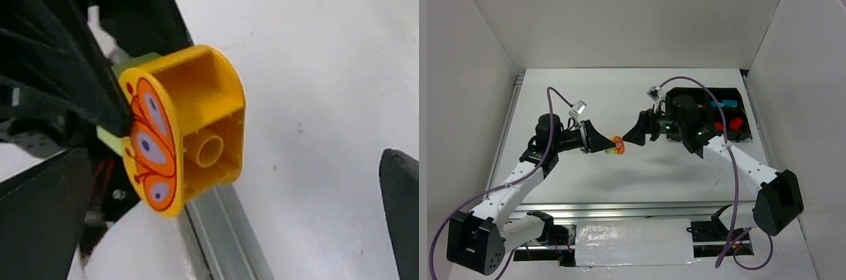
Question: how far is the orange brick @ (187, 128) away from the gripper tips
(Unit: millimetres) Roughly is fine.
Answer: Looks like 31 mm.

